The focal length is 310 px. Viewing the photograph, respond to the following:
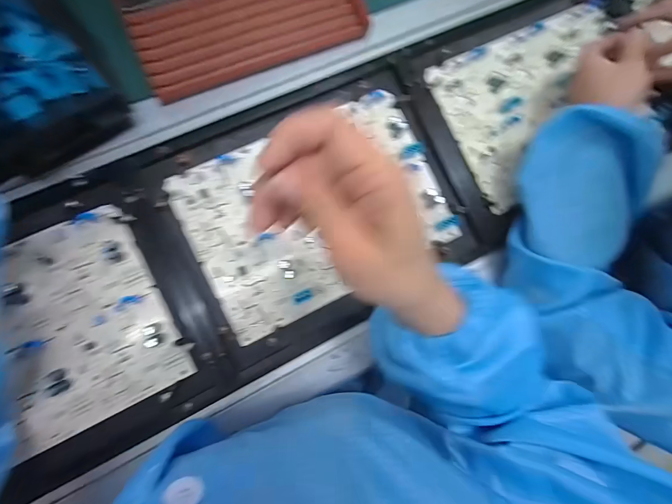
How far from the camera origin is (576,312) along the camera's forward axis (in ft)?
0.927

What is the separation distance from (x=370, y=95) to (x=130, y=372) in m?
0.383

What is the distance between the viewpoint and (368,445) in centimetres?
21.0

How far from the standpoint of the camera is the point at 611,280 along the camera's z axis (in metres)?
0.293

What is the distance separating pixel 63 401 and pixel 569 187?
52.1cm

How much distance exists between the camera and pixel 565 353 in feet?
0.935

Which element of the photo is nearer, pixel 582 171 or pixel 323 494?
pixel 323 494

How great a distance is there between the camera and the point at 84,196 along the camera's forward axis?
12.72 inches

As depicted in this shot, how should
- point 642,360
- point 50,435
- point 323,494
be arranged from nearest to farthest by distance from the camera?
point 323,494 → point 642,360 → point 50,435

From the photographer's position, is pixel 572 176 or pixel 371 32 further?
pixel 371 32

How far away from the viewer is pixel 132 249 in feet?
1.013

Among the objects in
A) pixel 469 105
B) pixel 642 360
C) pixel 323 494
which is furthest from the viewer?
pixel 469 105

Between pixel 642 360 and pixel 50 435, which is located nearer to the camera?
pixel 642 360

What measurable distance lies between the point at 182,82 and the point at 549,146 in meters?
0.375

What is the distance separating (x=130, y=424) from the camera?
0.302 m

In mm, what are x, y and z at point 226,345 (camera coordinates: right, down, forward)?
(-110, 94, 312)

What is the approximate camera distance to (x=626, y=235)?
298 millimetres

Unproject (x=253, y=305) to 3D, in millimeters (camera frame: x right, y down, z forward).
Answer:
(-87, 56, 325)

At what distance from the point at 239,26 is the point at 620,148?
38.8 centimetres

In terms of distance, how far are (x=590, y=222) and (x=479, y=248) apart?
0.102 metres

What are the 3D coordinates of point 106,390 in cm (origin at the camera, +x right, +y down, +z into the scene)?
(-22.0, 13.3, 29.8)

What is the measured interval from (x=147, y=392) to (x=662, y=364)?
455mm

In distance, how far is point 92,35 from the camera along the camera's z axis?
1.015 feet
